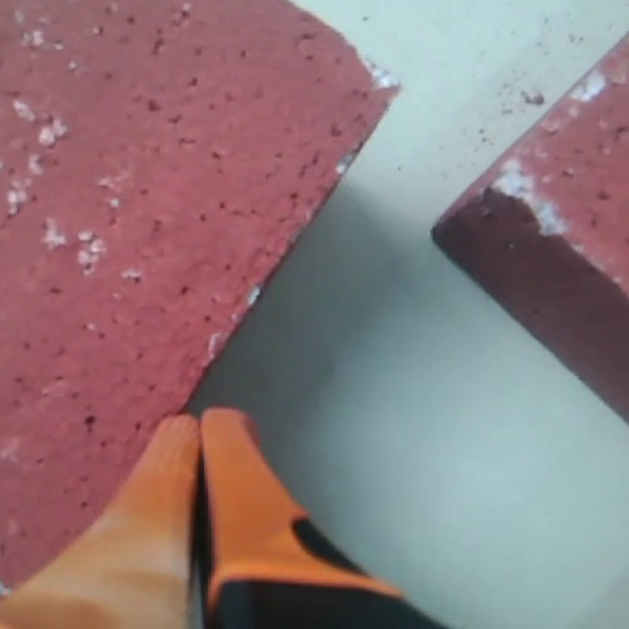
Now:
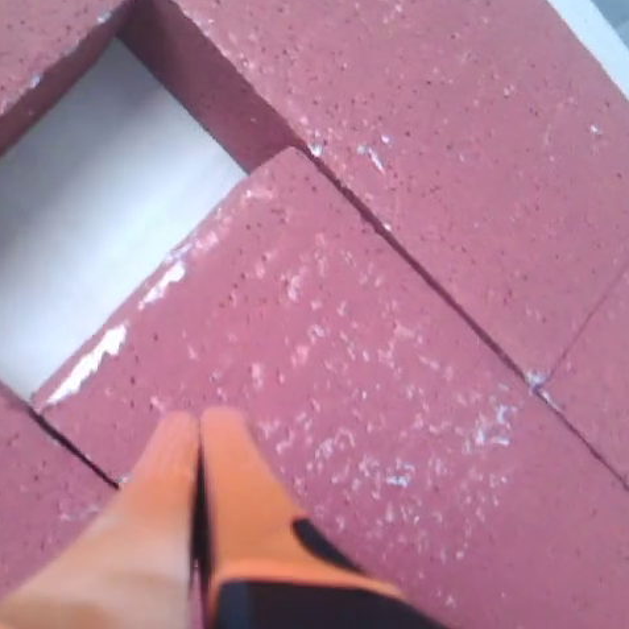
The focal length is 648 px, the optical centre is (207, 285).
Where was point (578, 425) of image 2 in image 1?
out of view
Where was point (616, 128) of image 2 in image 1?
out of view
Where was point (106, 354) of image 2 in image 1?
out of view
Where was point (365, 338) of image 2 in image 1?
out of view
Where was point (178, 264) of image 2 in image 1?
out of view
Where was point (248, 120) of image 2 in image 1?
out of view
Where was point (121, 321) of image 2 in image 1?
out of view
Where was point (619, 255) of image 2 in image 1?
out of view
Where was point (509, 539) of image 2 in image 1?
out of view
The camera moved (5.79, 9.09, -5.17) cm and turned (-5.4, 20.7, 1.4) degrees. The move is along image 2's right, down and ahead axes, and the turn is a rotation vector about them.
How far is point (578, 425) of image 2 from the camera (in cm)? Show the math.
In image 1: out of view, so can't triangulate
Estimated depth ≈ 23.5 cm
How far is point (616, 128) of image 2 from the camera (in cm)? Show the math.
In image 1: out of view, so can't triangulate
Estimated depth ≈ 25.2 cm
